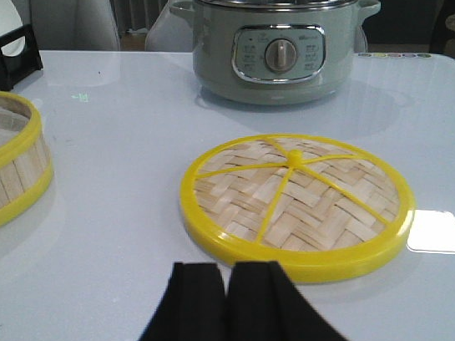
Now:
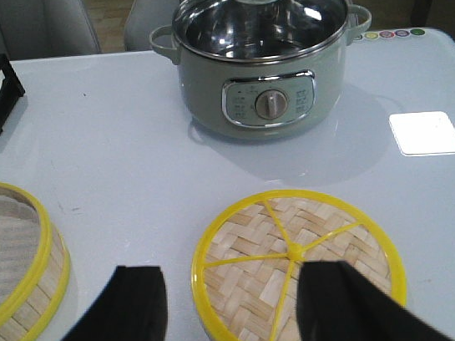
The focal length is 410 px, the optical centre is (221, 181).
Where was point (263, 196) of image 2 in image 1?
[265, 136]
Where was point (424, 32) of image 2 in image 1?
[430, 56]
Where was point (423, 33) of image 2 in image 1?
[429, 56]
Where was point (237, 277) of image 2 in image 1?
[230, 181]
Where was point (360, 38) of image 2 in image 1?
[368, 55]
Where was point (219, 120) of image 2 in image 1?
[227, 78]
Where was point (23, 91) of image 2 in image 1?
[41, 66]
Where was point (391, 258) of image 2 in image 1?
[399, 183]
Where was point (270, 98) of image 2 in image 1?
[281, 47]
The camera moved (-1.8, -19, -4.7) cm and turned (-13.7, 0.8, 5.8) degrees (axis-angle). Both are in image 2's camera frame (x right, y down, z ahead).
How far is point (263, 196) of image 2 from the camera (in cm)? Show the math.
Match in image 1: (265, 136)
Lens distortion: small
Corrected for the turn = (265, 136) rotated by (13.7, -0.8, -5.8) degrees = (251, 28)
Disparity in y = 28 − 196 = -168 px
Pixels from centre = 28 − 181 = -153 px
Depth = (focal length × move down − pixels from centre × move ahead) / disparity = (410 × (-19) − (-153) × (-4.7)) / (-168) = (-7790 − 719.1) / (-168) = -8509.1 / (-168) = 50.6 cm
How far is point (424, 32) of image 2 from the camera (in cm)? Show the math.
Match in image 1: (430, 56)
Lens distortion: small
Corrected for the turn = (430, 56) rotated by (13.7, -0.8, -5.8) degrees = (427, -84)
Disparity in y = -84 − 32 = -116 px
Pixels from centre = -84 − 181 = -265 px
Depth = (focal length × move down − pixels from centre × move ahead) / disparity = (410 × (-19) − (-265) × (-4.7)) / (-116) = (-7790 − 1245.5) / (-116) = -9035.5 / (-116) = 77.9 cm
